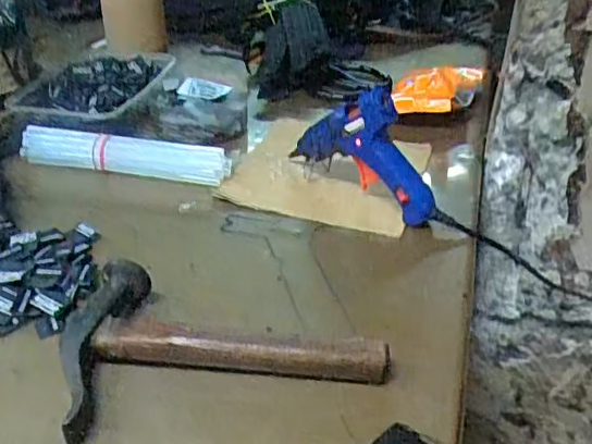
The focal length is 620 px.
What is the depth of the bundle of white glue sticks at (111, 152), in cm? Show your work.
Edges: (21, 141), (230, 169)
Physical size ≈ 18.7 cm
Size in pixels = √((230 − 21)² + (169 − 141)²) = 211 px
Distance from the camera = focal length × physical size / size in pixels = 620 × 18.7 / 211 = 54.9 cm
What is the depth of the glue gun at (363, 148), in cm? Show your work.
Edges: (305, 130), (435, 208)
Physical size ≈ 12.1 cm
Size in pixels = √((435 − 305)² + (208 − 130)²) = 152 px
Distance from the camera = focal length × physical size / size in pixels = 620 × 12.1 / 152 = 49.4 cm
